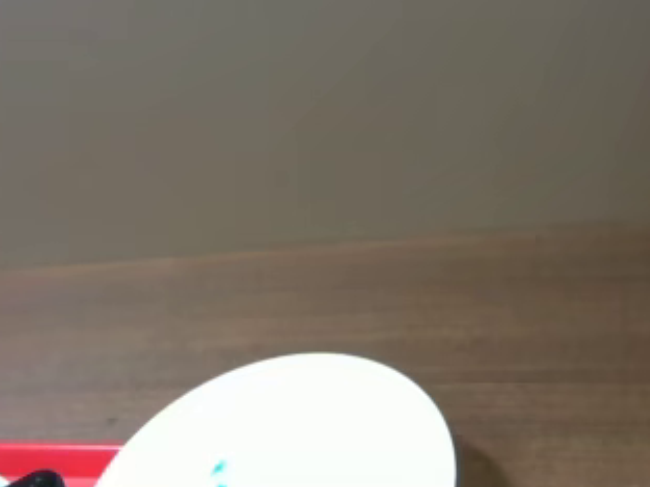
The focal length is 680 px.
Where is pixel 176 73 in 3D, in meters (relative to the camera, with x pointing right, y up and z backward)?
(-0.130, 0.150, -0.619)

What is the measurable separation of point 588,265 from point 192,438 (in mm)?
325

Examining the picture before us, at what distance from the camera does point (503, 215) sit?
0.598 m

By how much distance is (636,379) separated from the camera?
0.382 metres

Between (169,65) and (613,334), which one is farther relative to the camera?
(169,65)

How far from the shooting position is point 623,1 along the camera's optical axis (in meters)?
0.498

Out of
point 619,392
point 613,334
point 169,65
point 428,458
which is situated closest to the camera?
point 428,458

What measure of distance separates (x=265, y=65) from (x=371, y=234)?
0.179 m

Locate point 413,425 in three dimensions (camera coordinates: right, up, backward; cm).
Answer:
(4.4, -9.0, -32.8)

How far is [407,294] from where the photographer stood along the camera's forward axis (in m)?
0.537

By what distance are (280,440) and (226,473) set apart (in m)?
0.033

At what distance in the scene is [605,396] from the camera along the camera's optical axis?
1.230 ft

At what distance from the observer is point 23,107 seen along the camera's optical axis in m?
0.674

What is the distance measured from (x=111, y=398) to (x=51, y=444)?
0.163ft

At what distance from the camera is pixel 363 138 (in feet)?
1.968

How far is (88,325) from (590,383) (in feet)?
1.384

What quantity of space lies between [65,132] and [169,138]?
106mm

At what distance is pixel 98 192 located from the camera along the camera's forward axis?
0.696m

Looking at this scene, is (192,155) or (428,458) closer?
(428,458)

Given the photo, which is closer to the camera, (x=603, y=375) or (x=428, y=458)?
(x=428, y=458)

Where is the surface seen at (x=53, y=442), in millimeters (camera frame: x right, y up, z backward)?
(-175, -130, -457)

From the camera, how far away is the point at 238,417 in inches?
15.16

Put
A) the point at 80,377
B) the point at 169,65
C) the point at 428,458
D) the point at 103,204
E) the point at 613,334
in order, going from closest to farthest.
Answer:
the point at 428,458
the point at 613,334
the point at 80,377
the point at 169,65
the point at 103,204
